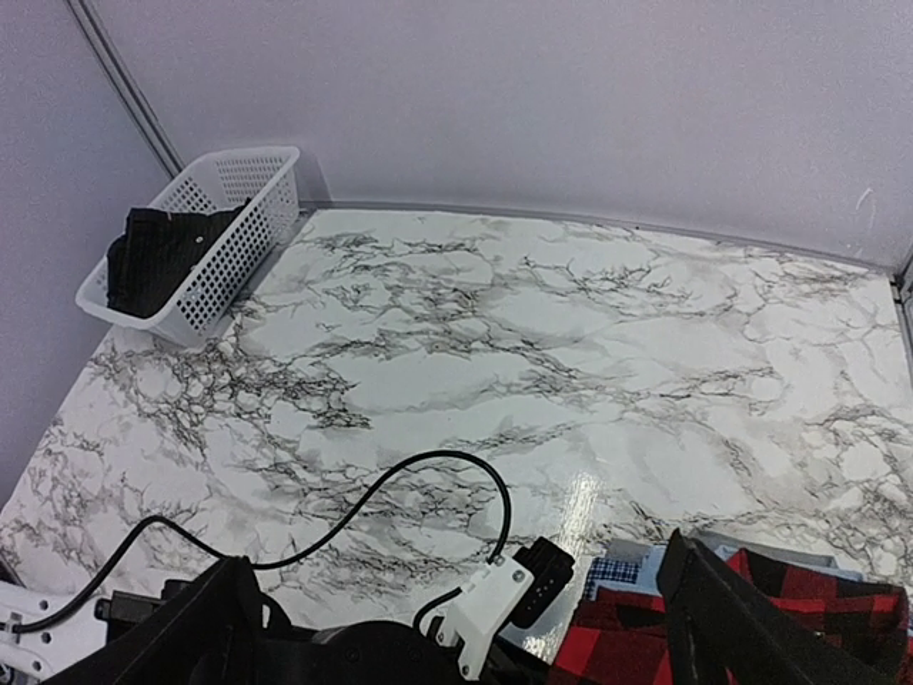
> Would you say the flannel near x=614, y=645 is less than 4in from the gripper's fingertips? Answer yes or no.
no
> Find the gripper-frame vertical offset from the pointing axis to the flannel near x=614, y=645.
down 6.1in
